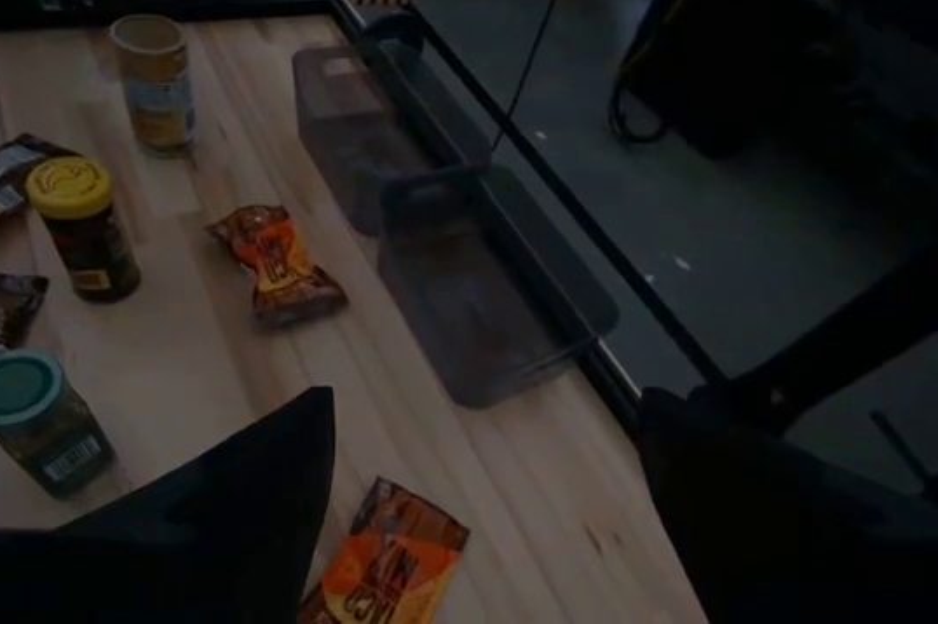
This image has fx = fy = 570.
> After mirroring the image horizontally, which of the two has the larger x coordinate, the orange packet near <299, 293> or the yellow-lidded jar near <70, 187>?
The yellow-lidded jar.
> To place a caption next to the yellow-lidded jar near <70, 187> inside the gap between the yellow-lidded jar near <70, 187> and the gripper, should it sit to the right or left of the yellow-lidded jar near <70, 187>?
Right.
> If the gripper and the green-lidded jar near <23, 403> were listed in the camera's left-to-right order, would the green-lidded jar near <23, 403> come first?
Yes.
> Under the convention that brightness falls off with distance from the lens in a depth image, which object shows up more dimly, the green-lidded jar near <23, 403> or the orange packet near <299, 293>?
The orange packet.
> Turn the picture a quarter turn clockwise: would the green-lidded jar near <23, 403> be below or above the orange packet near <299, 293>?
Above.
